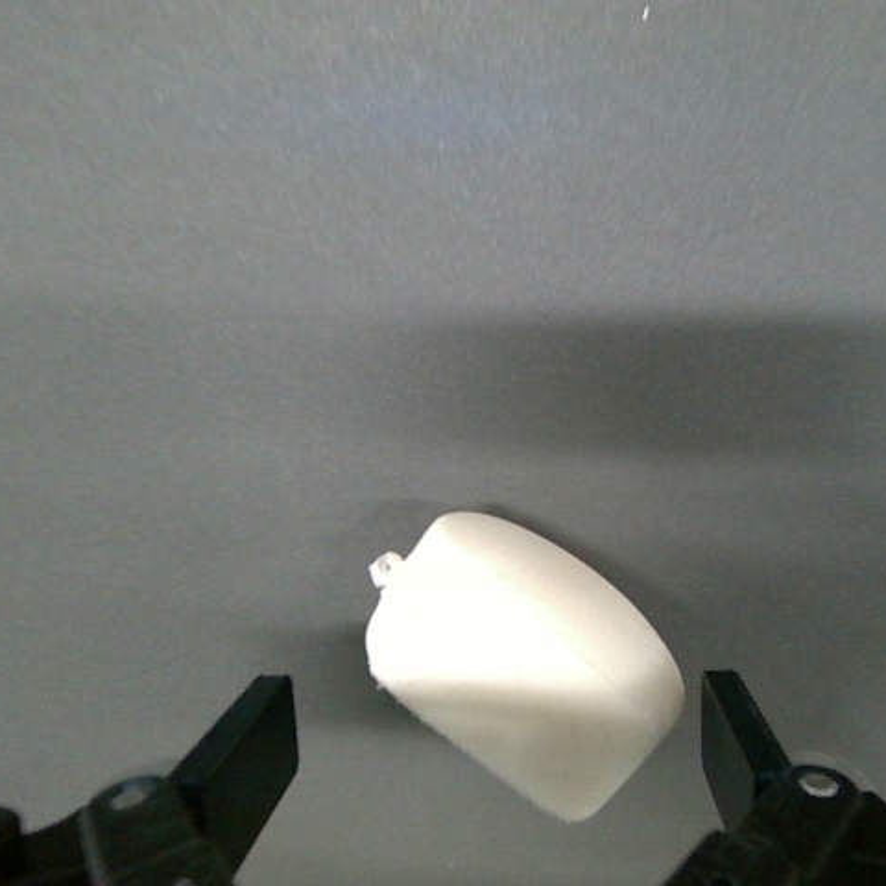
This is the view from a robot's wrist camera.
> How should the jaws travel relative to themselves to get to the white bun @ <525, 667> (meters)? Roughly is fine. Just the number. Count right and down and forward as positive.
0.01, -0.02, -0.03
